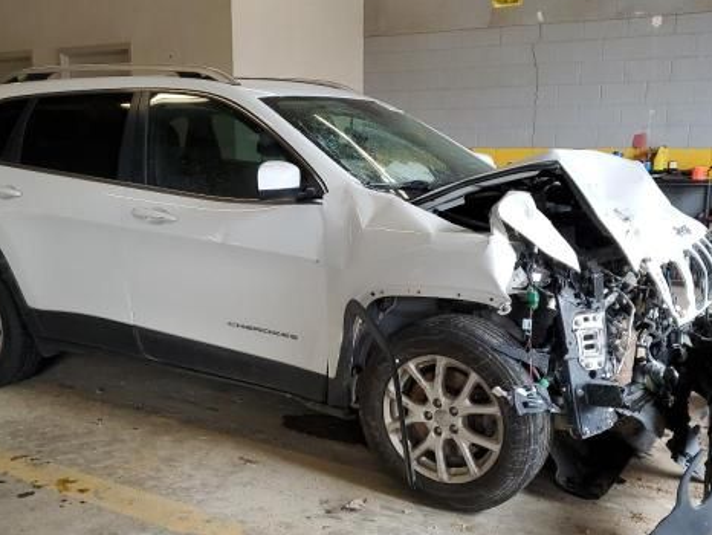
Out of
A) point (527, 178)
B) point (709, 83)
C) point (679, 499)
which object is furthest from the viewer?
point (709, 83)

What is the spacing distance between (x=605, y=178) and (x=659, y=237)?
328mm

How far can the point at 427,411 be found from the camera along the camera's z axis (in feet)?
10.1

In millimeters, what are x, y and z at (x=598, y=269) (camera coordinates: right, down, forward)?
(961, 10, 3015)

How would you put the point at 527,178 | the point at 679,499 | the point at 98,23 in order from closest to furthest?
the point at 679,499 → the point at 527,178 → the point at 98,23

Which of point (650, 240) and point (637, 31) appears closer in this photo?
point (650, 240)

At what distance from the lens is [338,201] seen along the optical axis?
10.6 feet

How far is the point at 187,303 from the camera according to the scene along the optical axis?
3.67m

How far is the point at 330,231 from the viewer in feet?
10.6

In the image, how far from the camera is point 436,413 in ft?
9.98

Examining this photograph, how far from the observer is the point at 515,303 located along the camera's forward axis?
2962mm

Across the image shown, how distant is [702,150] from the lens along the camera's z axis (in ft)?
25.3

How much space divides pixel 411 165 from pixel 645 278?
1.23 metres

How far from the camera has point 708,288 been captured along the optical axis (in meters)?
3.36

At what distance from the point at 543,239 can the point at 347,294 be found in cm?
86

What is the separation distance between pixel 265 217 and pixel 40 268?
1.54 metres

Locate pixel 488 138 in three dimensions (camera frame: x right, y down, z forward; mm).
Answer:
(1509, -1472, 8718)

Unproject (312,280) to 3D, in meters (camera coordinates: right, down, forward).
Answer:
(-0.19, 0.06, 3.29)

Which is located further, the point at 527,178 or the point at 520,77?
the point at 520,77

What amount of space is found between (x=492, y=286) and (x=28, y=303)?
107 inches

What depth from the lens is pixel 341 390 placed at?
3317 mm

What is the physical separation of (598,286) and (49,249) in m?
2.82

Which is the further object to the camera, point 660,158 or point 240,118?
point 660,158
